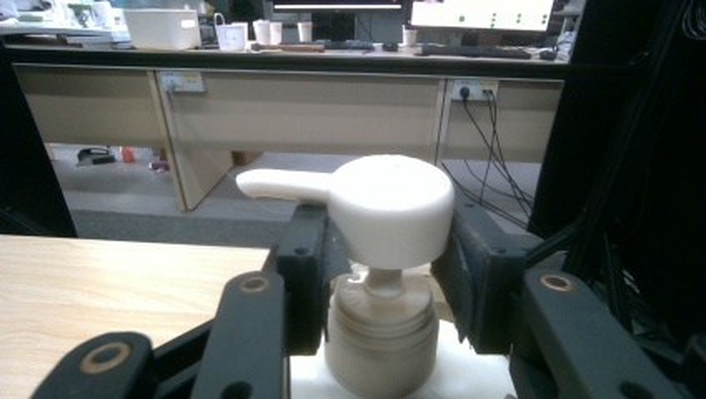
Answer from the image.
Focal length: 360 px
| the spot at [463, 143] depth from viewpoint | 1.50 meters |
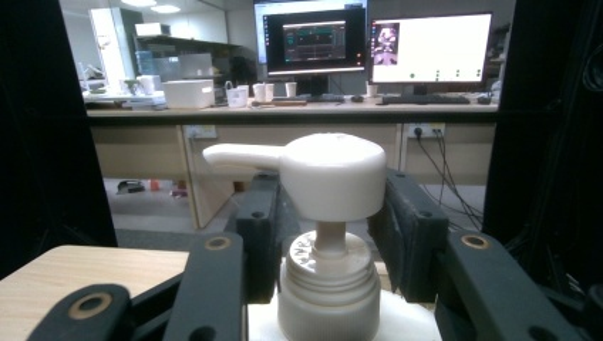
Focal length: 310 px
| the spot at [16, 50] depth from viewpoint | 1.15 meters |
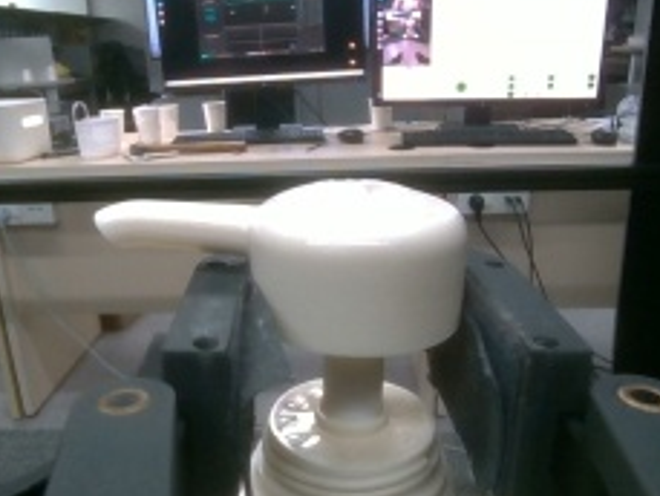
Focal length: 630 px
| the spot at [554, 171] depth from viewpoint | 1.06 meters |
